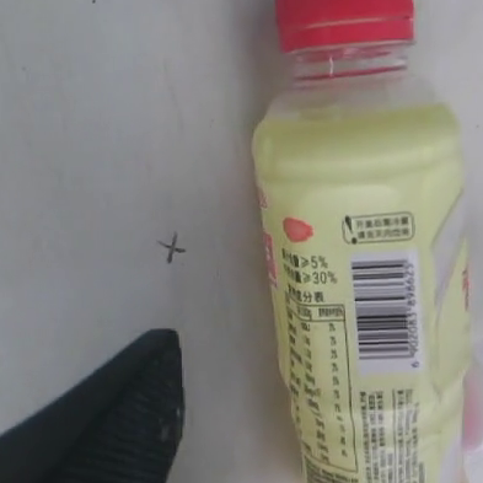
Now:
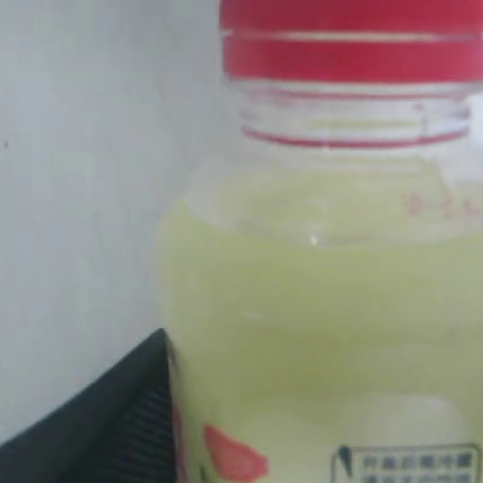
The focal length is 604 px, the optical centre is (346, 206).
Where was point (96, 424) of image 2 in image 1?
on the gripper
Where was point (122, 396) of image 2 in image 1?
on the gripper
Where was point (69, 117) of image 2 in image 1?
out of view
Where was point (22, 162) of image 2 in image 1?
[105, 8]
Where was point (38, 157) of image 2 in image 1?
[118, 5]
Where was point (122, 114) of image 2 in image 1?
out of view
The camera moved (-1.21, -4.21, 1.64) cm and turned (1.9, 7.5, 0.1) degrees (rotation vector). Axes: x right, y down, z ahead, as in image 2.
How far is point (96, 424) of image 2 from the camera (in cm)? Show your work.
Match in image 1: it moves with the camera, so can't triangulate
Estimated depth ≈ 8.2 cm
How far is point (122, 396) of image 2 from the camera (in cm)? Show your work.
Match in image 1: it moves with the camera, so can't triangulate
Estimated depth ≈ 8.9 cm
